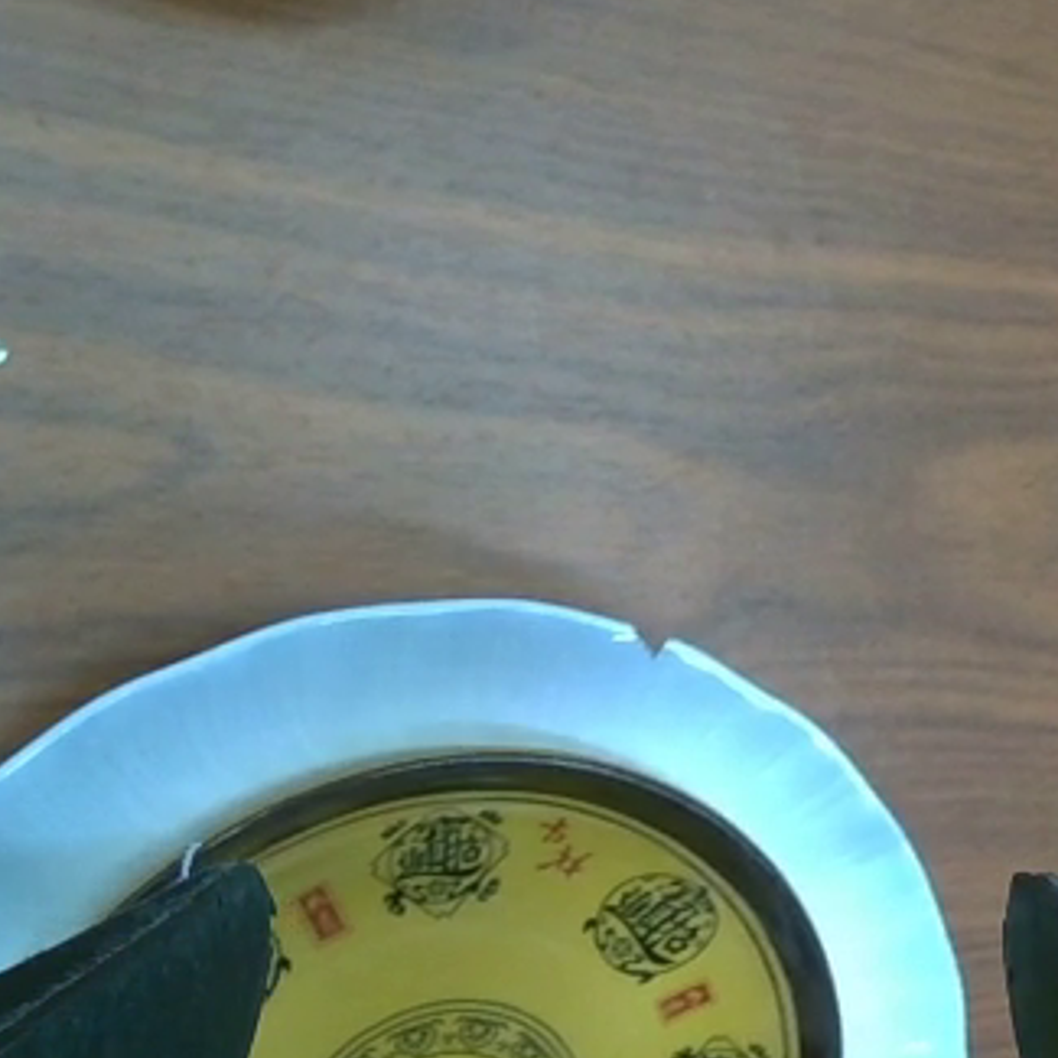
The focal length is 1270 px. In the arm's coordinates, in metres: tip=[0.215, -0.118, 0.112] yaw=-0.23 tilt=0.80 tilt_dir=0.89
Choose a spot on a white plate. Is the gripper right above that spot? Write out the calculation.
White plate: at (327, 695)
Where the gripper would land: (484, 788)
Offset right in the image ≈ -0.024 m
Offset up in the image ≈ 0.017 m
Image right, in the arm's axes = (cos(yaw), sin(yaw)) = (cos(-0.23), sin(-0.23)) = (0.974, -0.228)
Image up, in the arm's axes = (-sin(yaw), cos(yaw)) = (0.228, 0.974)
Move = offset right × image right + offset up × image up = -0.024 × (0.974, -0.228) + 0.017 × (0.228, 0.974) = (-0.019, 0.022) m
Goal = tip + move = (0.215, -0.118) + (-0.019, 0.022) = (0.196, -0.096) m
Distance to move = √((-0.019)² + 0.022²) = 0.029 m
Lined up (within 0.02 m)? 0.029 ≥ 0.02, so no
